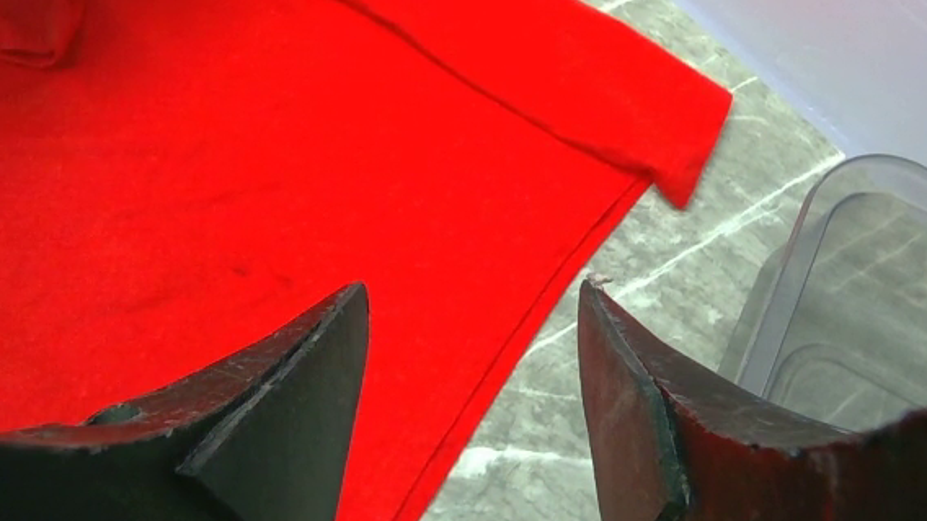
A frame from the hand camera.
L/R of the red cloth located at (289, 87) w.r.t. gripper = left
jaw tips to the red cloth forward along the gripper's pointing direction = 19.6 centimetres
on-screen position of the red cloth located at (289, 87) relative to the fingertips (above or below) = above
